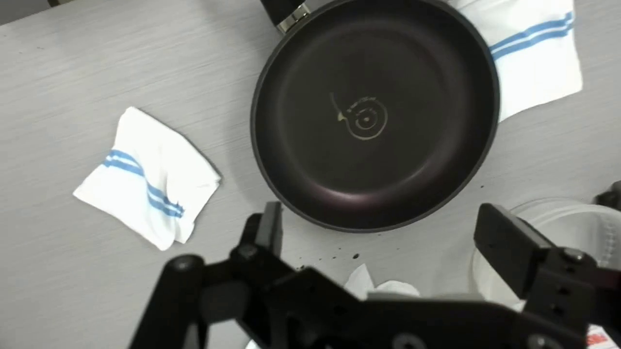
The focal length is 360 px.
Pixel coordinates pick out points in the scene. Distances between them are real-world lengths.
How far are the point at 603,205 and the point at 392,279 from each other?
0.349m

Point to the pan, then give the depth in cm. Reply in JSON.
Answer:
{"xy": [378, 159], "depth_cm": 49.9}

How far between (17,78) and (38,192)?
0.159 meters

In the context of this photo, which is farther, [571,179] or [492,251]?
[571,179]

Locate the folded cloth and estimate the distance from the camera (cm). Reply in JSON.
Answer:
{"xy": [155, 179], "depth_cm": 46.3}

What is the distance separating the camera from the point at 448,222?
1.886ft

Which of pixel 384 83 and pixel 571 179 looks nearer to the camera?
pixel 384 83

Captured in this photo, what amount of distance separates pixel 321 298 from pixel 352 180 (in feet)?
1.395

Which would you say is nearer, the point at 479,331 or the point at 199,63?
the point at 479,331

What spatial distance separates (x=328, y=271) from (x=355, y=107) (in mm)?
282

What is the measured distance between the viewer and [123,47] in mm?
426

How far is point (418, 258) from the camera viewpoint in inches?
23.77

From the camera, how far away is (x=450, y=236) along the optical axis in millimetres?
588

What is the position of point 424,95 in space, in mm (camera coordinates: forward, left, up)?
(467, -147, 105)

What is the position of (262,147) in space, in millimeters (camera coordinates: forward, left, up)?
(455, 63, 37)

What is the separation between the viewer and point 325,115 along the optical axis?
47.7 cm

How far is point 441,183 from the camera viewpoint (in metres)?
0.484

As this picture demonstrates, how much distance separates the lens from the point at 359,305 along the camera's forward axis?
86 millimetres

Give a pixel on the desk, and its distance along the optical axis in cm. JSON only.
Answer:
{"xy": [72, 271], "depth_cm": 56.3}

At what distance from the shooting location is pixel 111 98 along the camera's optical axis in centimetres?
45.0
